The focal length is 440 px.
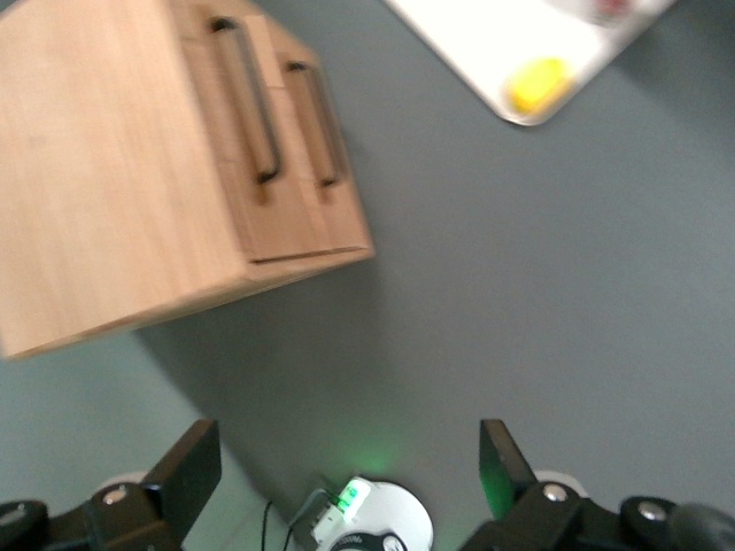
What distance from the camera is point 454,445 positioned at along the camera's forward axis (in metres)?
0.697

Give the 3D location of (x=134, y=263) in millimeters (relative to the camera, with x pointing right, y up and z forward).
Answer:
(-226, 12, 417)

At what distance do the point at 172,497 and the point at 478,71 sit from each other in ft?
2.083

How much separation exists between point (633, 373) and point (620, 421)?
7.2cm

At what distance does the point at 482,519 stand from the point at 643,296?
42.0 cm

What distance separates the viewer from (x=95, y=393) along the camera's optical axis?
967 millimetres

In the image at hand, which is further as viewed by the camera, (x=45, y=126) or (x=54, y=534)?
(x=45, y=126)

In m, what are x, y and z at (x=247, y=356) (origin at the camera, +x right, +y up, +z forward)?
(-0.229, -0.147, 0.810)

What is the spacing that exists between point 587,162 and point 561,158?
3.3 cm

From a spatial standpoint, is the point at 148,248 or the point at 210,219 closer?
the point at 210,219

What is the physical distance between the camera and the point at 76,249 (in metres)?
0.442

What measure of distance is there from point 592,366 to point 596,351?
0.073 ft

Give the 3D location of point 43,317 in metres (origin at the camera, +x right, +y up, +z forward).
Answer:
(-0.354, -0.044, 0.471)

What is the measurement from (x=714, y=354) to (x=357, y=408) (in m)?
0.514

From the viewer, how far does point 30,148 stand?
44.7cm

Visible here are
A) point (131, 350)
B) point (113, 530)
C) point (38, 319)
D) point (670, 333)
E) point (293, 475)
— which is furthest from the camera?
point (131, 350)

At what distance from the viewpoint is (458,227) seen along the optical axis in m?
0.648

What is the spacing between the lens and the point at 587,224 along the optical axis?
58.9cm

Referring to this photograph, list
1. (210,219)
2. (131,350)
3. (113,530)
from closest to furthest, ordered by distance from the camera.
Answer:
(113,530), (210,219), (131,350)

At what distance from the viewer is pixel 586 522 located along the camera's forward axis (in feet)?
0.296

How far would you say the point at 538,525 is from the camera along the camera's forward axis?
0.084 meters

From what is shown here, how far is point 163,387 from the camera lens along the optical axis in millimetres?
893

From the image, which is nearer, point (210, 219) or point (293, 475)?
point (210, 219)
